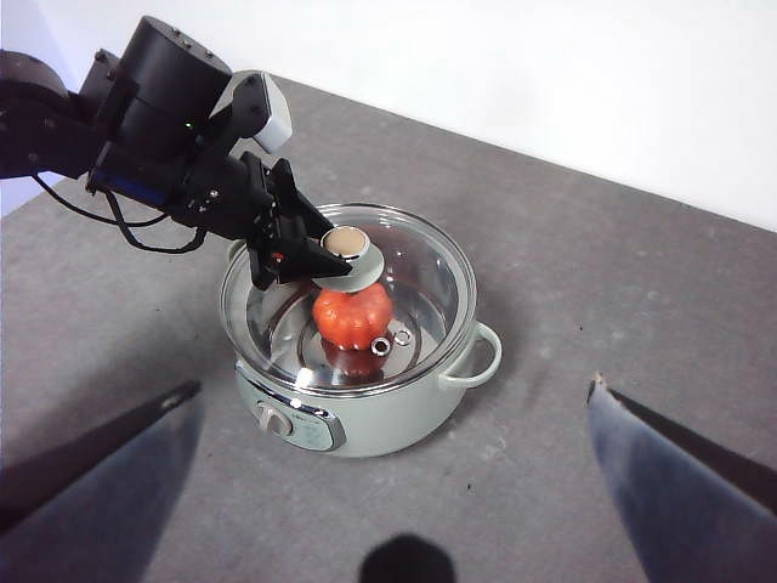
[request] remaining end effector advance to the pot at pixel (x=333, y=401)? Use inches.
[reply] 10.7 in
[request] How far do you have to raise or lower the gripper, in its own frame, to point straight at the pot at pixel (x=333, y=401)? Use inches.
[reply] 6.9 in down
